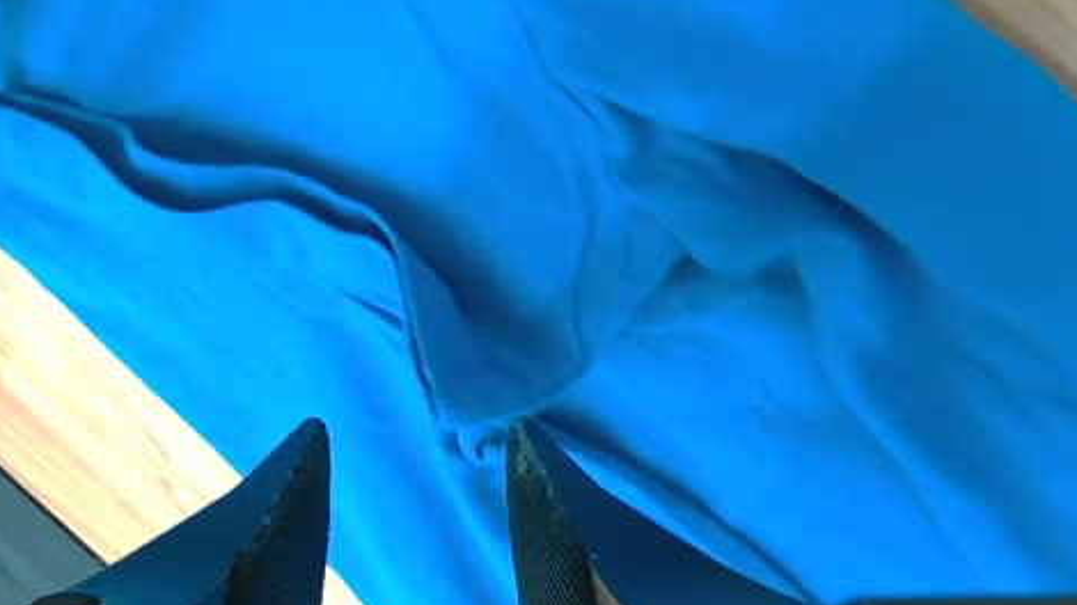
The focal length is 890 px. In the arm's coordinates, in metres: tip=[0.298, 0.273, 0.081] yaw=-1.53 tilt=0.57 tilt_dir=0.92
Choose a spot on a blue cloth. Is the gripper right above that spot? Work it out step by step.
Blue cloth: pixel (422, 111)
Where the gripper would land: (528, 309)
Gap right in the image ≈ -0.029 m
Gap up in the image ≈ 0.037 m
Image right, in the arm's axes = (cos(yaw), sin(yaw)) = (cos(-1.53), sin(-1.53)) = (0.041, -0.999)
Image up, in the arm's axes = (-sin(yaw), cos(yaw)) = (0.999, 0.041)
Move = gap right · image right + gap up · image up = -0.029 · (0.041, -0.999) + 0.037 · (0.999, 0.041) = (0.036, 0.030) m
New position = tip + move = (0.298, 0.273) + (0.036, 0.030) = (0.334, 0.303) m
Length of the move = √(0.036² + 0.030²) = 0.047 m
Lined up (within 0.02 m)? 0.047 ≥ 0.02, so no
